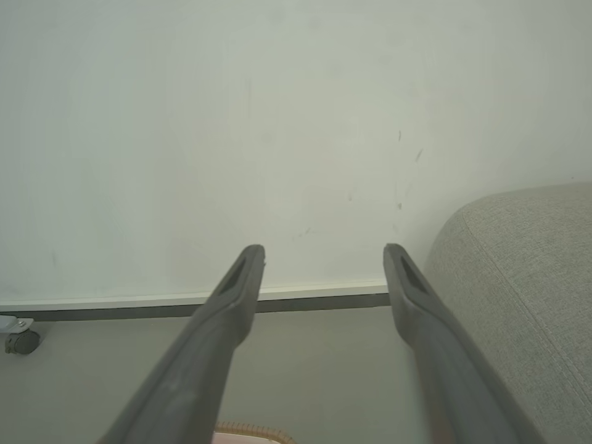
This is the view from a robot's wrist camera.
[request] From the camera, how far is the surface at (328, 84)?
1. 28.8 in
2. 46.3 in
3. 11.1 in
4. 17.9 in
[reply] 4.
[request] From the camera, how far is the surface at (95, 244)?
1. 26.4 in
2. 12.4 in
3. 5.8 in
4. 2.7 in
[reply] 1.
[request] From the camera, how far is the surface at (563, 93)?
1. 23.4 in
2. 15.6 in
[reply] 2.
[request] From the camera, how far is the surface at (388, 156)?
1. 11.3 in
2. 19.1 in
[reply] 2.
